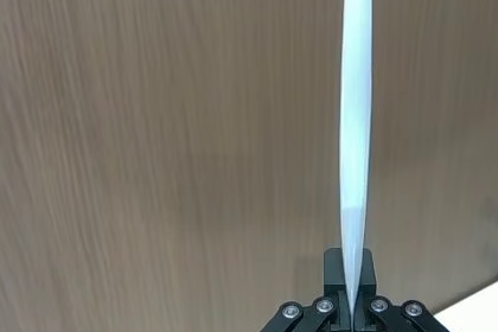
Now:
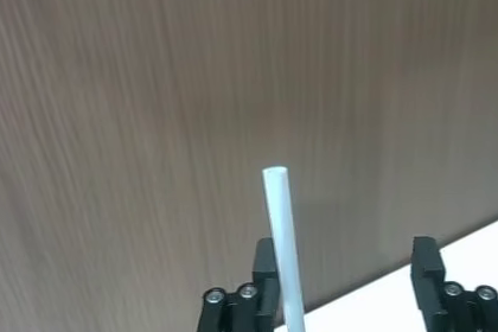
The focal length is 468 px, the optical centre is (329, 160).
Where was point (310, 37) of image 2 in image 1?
[305, 147]
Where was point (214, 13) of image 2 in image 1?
[228, 135]
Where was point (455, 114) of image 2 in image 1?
[432, 201]
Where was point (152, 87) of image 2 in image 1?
[176, 195]
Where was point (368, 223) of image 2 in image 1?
hidden
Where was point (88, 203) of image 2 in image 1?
[117, 292]
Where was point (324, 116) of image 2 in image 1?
[317, 210]
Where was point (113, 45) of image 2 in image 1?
[147, 165]
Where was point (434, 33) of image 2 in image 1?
[411, 137]
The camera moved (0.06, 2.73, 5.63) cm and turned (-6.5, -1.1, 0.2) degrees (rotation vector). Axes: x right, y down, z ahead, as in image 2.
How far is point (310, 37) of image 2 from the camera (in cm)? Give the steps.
Match in image 1: (305, 147)
Lens distortion: small
With the camera's turn undone = (305, 147) rotated by (6.5, 1.1, -0.2) degrees = (314, 94)
Disparity in y = 94 - 37 = 57 px
Pixels from centre = 94 - 160 = -66 px
Depth = (focal length * move down - pixels from centre * move ahead) / disparity = (468 * 2.73 - (-66) * 5.63) / 57 = (1277.64 - (-371.58)) / 57 = 1649.22 / 57 = 28.9 cm
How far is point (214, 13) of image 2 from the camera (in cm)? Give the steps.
Match in image 1: (228, 135)
Lens distortion: small
With the camera's turn undone = (228, 135) rotated by (6.5, 1.1, -0.2) degrees = (236, 82)
Disparity in y = 82 - 13 = 69 px
Pixels from centre = 82 - 160 = -78 px
Depth = (focal length * move down - pixels from centre * move ahead) / disparity = (468 * 2.73 - (-78) * 5.63) / 69 = (1277.64 - (-439.14)) / 69 = 1716.78 / 69 = 24.9 cm
